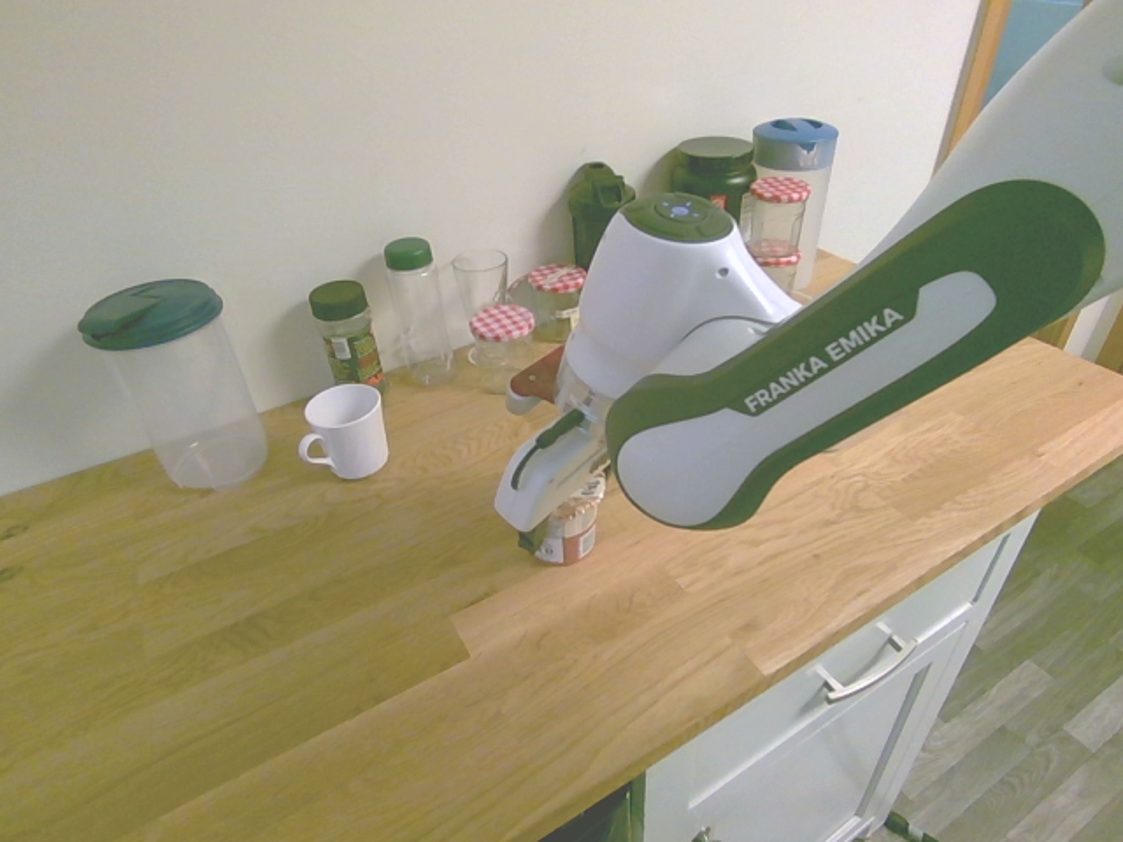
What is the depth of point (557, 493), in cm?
54.2
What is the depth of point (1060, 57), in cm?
26.7
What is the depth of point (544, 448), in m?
0.49
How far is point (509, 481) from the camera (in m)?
0.52
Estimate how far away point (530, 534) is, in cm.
62.4
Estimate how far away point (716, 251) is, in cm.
41.2
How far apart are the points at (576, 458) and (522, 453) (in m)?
0.04
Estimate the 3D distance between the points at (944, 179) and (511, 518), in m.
0.36
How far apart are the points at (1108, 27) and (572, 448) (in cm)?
36.5
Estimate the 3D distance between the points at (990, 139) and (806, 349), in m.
0.11
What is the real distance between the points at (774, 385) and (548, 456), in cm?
21.5
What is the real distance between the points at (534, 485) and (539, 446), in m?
0.03
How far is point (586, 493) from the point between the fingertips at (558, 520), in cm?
4.1
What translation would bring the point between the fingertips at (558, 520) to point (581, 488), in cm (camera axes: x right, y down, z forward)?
2.3, -2.9, 1.9
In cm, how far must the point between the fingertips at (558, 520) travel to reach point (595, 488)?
4.8
